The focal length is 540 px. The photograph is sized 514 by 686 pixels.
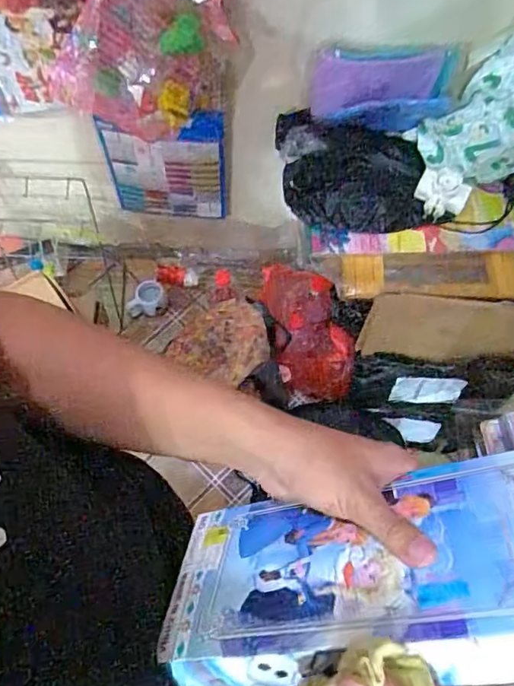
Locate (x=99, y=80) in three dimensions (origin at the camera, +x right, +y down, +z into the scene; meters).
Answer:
(-0.243, -0.396, 0.897)

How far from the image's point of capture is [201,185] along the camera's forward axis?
127.3 centimetres

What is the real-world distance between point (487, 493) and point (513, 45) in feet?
2.701

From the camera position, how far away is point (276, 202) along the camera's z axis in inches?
54.23

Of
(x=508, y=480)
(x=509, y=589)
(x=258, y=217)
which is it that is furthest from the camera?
(x=258, y=217)

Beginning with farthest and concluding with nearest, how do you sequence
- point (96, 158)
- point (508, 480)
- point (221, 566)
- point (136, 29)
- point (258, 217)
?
1. point (258, 217)
2. point (96, 158)
3. point (136, 29)
4. point (221, 566)
5. point (508, 480)

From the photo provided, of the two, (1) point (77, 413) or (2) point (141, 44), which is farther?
(2) point (141, 44)

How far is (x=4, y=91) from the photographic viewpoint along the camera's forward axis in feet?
3.121

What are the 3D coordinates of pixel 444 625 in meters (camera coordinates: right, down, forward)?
(0.095, 0.145, 0.254)

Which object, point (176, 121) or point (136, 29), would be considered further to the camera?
point (176, 121)

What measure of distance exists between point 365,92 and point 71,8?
1.567 ft

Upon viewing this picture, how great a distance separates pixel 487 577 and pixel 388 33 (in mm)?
925

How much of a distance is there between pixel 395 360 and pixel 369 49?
55.4 cm

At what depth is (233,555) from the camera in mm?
358

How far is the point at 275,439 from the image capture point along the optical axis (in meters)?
0.338

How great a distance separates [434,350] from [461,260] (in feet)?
0.618

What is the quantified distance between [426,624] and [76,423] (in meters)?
0.261

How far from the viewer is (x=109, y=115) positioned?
3.087 feet

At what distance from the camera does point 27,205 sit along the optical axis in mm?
1344

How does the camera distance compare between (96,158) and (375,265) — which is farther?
(96,158)

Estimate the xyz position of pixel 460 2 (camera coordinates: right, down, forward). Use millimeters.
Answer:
(315, -512, 893)

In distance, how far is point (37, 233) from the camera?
1.422 metres

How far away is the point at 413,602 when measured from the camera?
27.0cm
